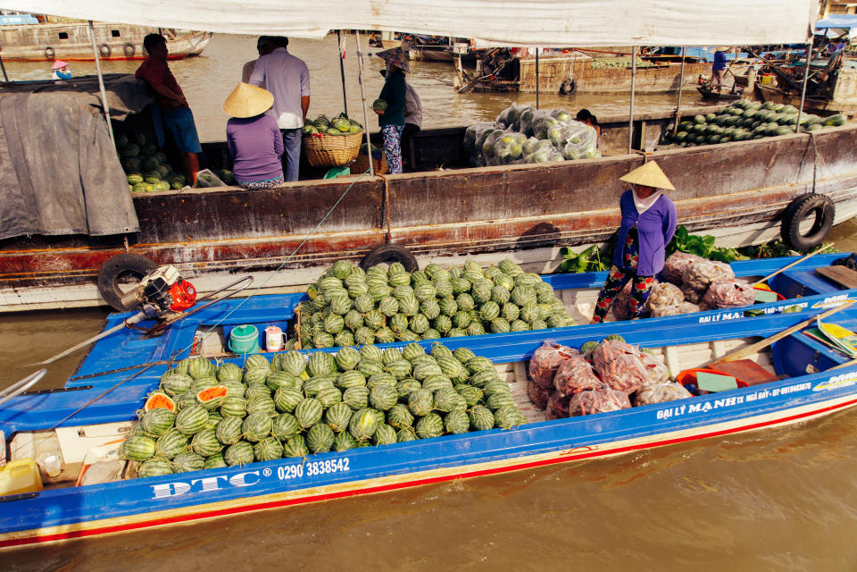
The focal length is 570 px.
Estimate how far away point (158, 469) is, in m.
3.742
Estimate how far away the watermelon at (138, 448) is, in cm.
382.0
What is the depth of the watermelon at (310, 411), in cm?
397.1
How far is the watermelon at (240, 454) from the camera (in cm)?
383.6
